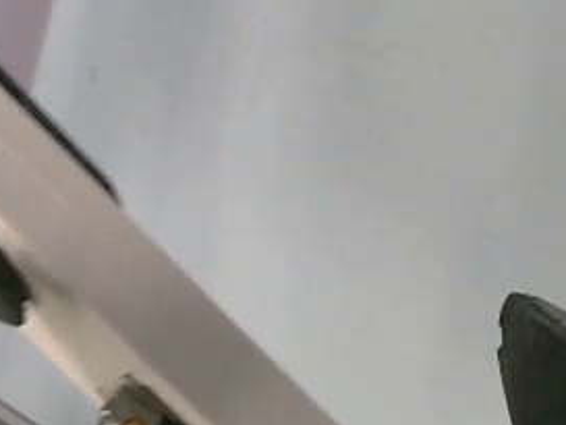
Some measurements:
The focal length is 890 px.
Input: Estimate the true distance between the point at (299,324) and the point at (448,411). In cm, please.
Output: About 10.9 cm.
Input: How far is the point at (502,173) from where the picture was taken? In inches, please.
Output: About 17.6 in.
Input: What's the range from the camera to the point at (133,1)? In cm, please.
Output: About 68.5 cm.
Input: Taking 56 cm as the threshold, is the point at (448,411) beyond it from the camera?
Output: No.
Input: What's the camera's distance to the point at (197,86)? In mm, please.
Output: About 617 mm.
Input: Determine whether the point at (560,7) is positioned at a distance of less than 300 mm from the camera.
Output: No.
